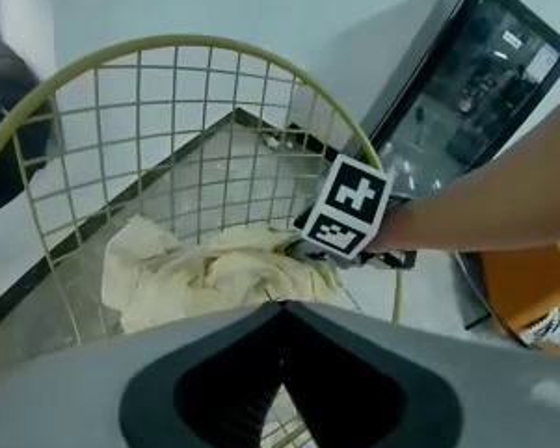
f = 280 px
Point [415, 279] or point [162, 92]: which one is nearer the camera?
point [162, 92]

Camera distance of point [425, 411] (meters)?
about 0.05 metres

What depth would a depth sensor at the camera report for point [434, 153] (meters)?
about 0.87 metres

Say the depth of point [456, 49]. [meters]
about 0.62 metres

Depth reading at point [162, 6] (meters)?
about 0.48 metres

How far is point [467, 79] from where the picture was taken (meters)?
about 0.67 metres

Give the 3D distance separating point [434, 153] and point [415, 279]. [meters]
about 0.60 metres

